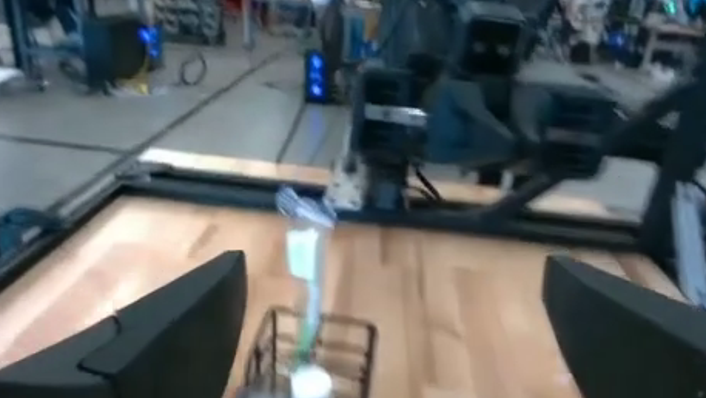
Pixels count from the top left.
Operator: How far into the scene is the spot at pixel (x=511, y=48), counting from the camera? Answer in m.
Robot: 0.362
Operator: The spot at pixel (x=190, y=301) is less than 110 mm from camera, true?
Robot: yes
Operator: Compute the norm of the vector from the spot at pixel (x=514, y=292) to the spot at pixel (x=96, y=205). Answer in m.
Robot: 0.552
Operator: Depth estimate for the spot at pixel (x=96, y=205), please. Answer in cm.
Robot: 67.3
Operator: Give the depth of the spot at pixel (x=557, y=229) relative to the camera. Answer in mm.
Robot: 699
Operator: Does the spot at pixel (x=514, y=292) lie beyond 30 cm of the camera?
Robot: yes
